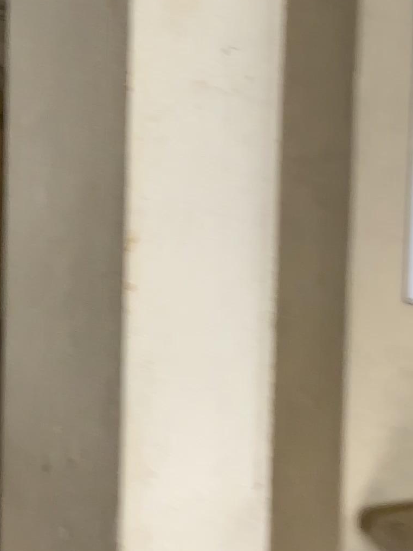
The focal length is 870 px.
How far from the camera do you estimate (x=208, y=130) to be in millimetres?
921

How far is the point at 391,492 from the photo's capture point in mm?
887

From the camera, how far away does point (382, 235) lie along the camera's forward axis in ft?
2.87

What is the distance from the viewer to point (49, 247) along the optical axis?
3.70ft

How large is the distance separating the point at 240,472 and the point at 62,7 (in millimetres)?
676

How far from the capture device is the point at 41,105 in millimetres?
1168

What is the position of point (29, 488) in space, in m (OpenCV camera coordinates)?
(-0.24, 0.28, 1.15)

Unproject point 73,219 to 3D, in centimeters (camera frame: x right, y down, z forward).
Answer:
(-16, -7, 104)

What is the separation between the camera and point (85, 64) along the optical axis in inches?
38.7

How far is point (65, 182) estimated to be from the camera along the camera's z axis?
1141mm

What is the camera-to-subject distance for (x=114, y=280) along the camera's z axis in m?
0.95

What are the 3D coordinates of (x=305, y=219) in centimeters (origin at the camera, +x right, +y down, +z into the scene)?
(10, -6, 90)

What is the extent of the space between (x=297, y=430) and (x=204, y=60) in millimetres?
402

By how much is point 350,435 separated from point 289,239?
213 mm

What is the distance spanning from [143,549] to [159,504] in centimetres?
6

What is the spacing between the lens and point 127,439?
953 millimetres
